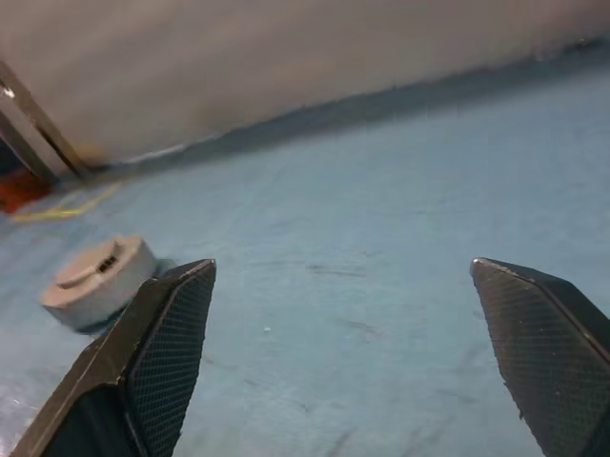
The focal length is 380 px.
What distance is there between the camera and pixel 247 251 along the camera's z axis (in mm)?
338

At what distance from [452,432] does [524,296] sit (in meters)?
0.100

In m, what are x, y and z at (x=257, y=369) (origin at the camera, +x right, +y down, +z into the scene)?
(-0.024, 0.083, 0.222)

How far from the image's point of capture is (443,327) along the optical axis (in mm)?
194

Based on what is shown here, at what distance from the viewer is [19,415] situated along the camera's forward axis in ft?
0.932

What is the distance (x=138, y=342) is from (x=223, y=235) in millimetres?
320

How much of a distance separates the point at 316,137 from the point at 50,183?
0.767m

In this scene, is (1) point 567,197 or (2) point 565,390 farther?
(1) point 567,197

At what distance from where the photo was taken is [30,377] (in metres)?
0.317

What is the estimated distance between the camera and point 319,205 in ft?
1.160

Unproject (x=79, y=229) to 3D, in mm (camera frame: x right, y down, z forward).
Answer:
(-359, 3, 615)

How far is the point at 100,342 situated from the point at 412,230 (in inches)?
9.18

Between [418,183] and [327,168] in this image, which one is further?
[327,168]

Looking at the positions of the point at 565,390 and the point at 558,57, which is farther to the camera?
the point at 558,57

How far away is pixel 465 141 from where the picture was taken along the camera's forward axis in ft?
1.116

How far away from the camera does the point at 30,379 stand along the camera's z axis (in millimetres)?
316

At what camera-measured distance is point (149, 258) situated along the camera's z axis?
36.5 centimetres

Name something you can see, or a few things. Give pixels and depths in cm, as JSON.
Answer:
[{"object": "lid", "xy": [95, 262], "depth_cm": 33.8}]
